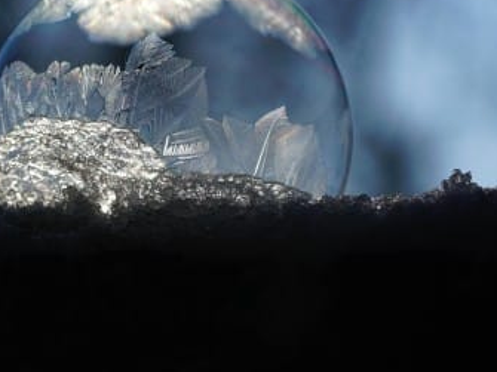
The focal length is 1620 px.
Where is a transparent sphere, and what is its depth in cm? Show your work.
Pixel: (181, 70)
Endpoints: (12, 34), (347, 105)
Apparent size = sqrt((347 - 12)^2 + (105 - 34)^2) = 342 px
True size ≈ 4.0 cm
Distance = focal length * true size / apparent size = 1620 * 4.0 / 342 = 18.9 cm
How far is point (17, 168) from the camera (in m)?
0.164
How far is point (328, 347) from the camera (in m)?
0.140
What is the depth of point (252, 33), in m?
0.198
